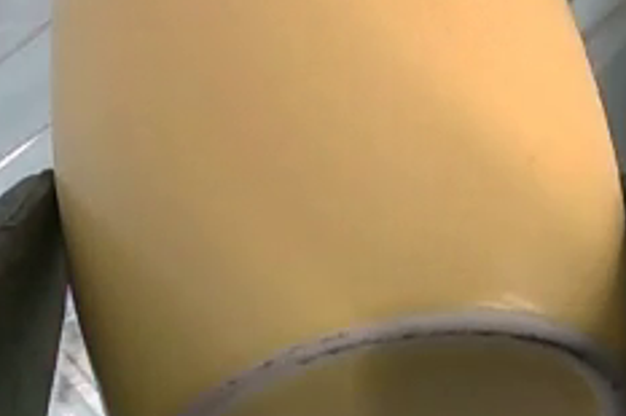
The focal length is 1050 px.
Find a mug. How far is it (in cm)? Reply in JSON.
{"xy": [323, 97], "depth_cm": 11.0}
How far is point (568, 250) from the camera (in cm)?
11.0
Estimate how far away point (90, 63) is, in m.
0.125
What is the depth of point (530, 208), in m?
0.110
